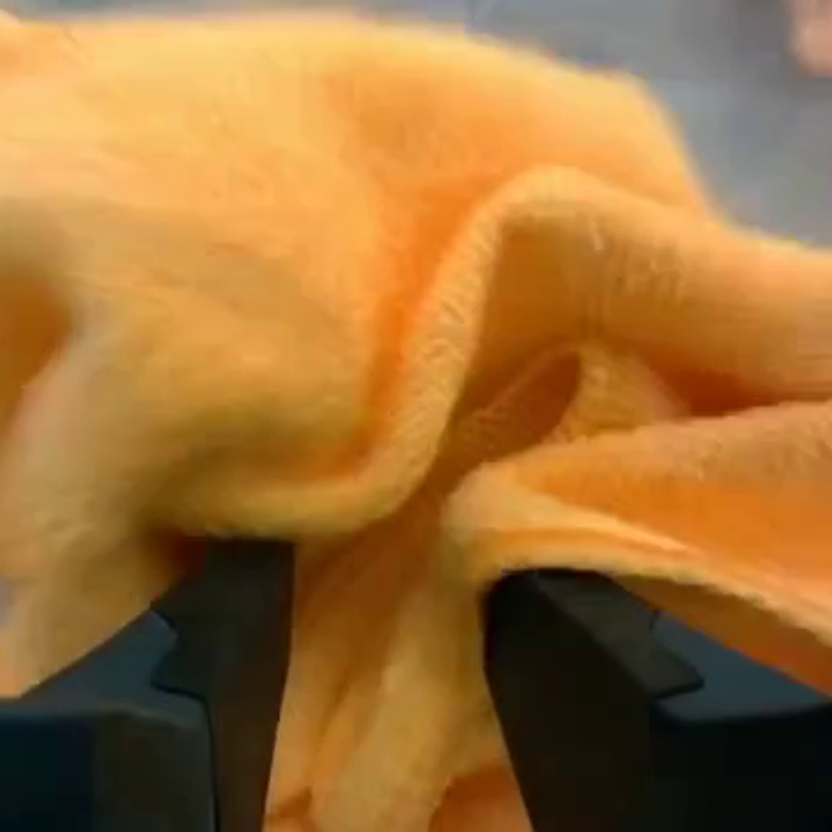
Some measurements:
Please find the distance between the crumpled bright orange microfiber towel @ (340, 347) and the gripper's fingertips.
[a] 4 centimetres
[b] 7 centimetres
[c] 23 centimetres
[d] 12 centimetres
Answer: a
